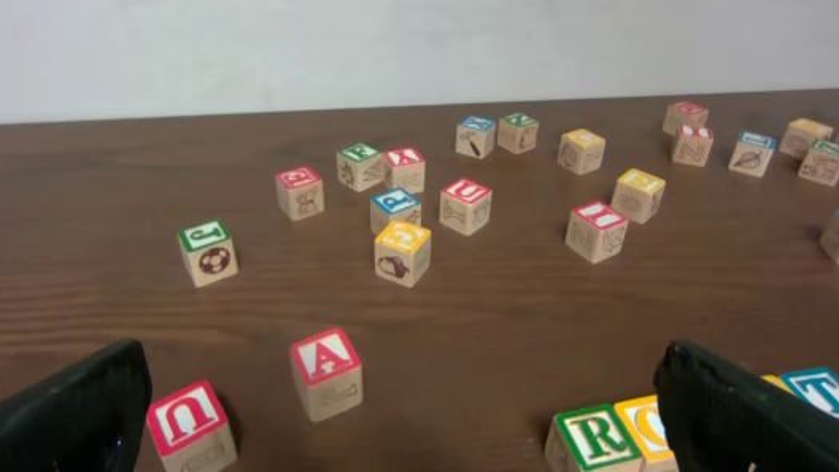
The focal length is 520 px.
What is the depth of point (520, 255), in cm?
38.7
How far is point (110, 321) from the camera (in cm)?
32.8
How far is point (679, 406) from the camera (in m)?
0.088
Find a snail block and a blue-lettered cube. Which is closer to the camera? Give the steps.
Snail block: pixel (401, 242), depth: about 34.9 cm
Blue-lettered cube: pixel (817, 385), depth: about 25.2 cm
Depths: 25.2 < 34.9
Closer to the camera: blue-lettered cube
